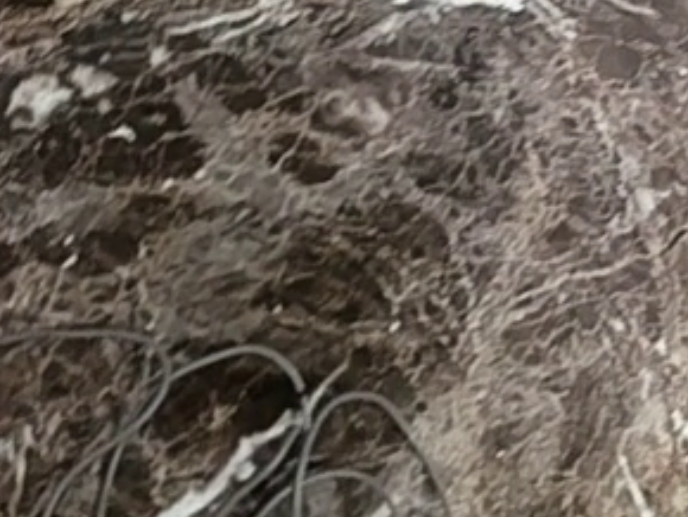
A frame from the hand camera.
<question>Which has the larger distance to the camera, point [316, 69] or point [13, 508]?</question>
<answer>point [316, 69]</answer>
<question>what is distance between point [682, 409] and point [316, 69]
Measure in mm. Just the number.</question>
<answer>161</answer>
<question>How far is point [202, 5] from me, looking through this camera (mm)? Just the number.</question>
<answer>213</answer>
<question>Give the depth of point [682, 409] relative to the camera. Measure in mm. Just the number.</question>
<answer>254</answer>
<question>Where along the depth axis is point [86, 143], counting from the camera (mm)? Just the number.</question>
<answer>185</answer>
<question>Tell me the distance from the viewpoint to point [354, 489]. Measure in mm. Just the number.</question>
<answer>192</answer>
